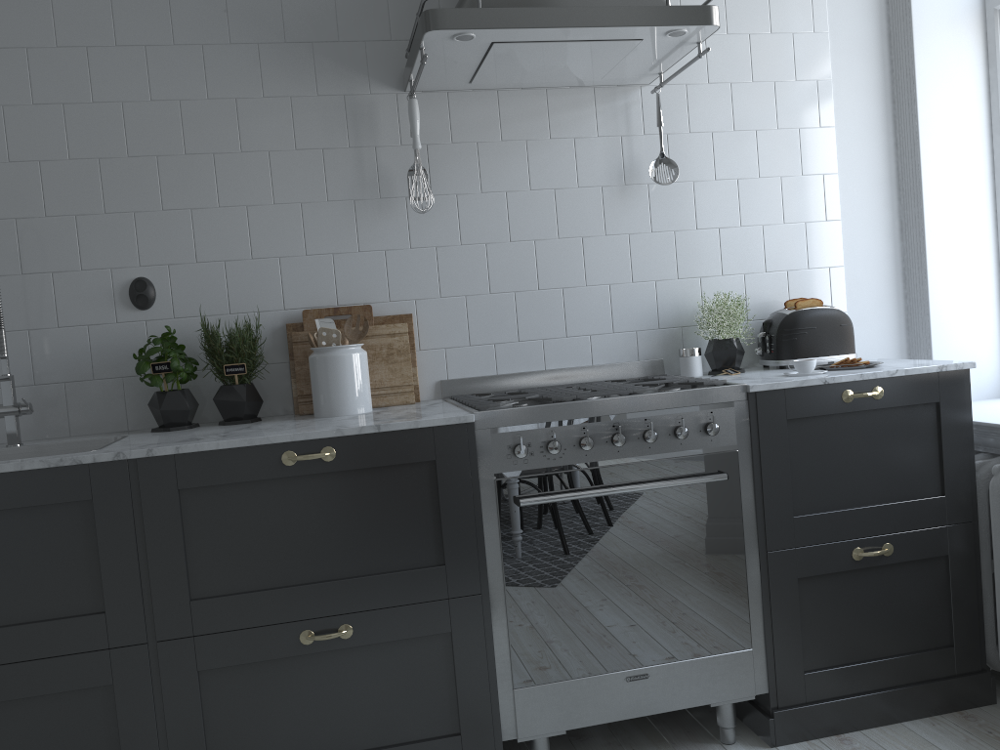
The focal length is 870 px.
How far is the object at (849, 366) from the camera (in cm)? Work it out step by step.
Edges: (816, 366), (879, 364)
Real size ≈ 19.4 cm
Size in the image = √((879 − 816)² + (366 − 364)²) = 63 px
Depth = focal length × real size / size in the image = 870 × 19.4 / 63 = 267.9 cm
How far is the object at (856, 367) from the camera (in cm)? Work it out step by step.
Edges: (816, 366), (879, 365)
Real size ≈ 19.8 cm
Size in the image = √((879 − 816)² + (366 − 365)²) = 63 px
Depth = focal length × real size / size in the image = 870 × 19.8 / 63 = 273.4 cm
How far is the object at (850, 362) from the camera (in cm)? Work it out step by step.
Edges: (830, 364), (870, 362)
Real size ≈ 12.6 cm
Size in the image = √((870 − 830)² + (364 − 362)²) = 40 px
Depth = focal length × real size / size in the image = 870 × 12.6 / 40 = 274.1 cm
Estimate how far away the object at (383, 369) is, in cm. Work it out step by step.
Edges: (290, 370), (416, 358)
Real size ≈ 39.9 cm
Size in the image = √((416 − 290)² + (370 − 358)²) = 127 px
Depth = focal length × real size / size in the image = 870 × 39.9 / 127 = 273.3 cm
